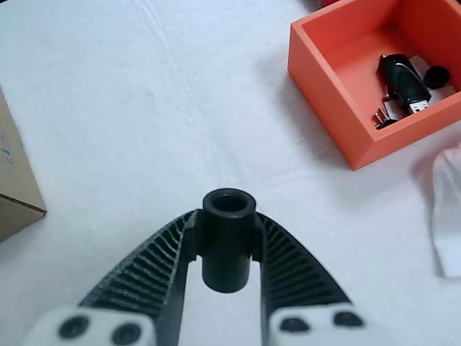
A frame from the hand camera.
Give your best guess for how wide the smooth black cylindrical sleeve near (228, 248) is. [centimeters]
2.0 cm.
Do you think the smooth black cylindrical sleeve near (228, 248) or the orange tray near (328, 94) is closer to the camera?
The smooth black cylindrical sleeve.
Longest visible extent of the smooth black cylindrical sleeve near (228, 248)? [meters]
0.043 m.
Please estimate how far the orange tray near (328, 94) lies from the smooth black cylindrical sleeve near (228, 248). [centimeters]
14.1 cm.
